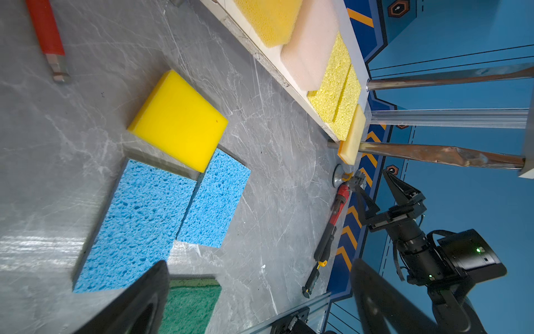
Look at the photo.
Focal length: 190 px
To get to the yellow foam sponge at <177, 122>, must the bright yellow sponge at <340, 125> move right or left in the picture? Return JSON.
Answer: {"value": "left"}
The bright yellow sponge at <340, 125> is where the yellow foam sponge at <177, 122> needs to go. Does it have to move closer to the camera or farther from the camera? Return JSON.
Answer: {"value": "farther"}
